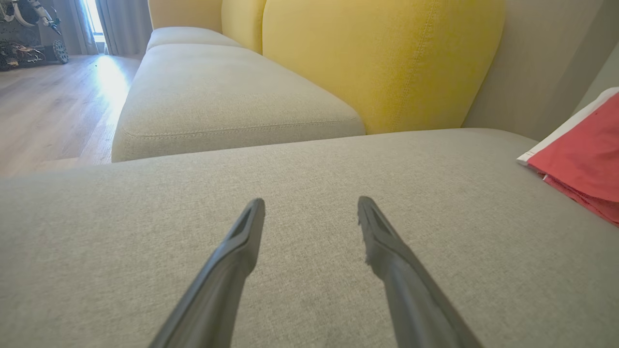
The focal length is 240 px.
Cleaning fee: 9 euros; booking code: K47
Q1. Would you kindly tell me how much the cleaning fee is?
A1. The cleaning fee is 9 euros.

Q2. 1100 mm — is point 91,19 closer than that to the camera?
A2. No

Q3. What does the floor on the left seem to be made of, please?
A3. The floor seems to be made of wood or a wood-look laminate.

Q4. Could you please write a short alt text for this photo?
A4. A gripper reaches over a pale seat in a room, with a red and white item off to one side.

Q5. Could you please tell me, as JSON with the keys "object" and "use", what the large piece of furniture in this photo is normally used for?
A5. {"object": "sofa", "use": "sitting and relaxing"}

